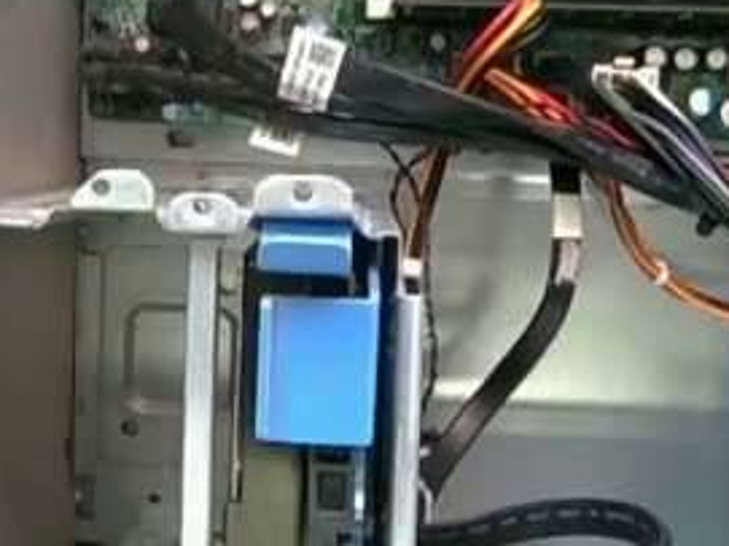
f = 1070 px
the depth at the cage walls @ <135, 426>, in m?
It's 0.35 m away.

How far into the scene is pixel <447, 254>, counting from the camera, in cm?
Pixel <447, 254> sits about 35 cm away.

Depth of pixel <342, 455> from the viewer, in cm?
It's roughly 20 cm from the lens.

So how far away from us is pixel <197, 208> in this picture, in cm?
19 cm, roughly.

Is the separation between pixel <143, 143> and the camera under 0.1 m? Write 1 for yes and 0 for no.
0

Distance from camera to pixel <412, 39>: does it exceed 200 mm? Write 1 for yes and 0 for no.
1

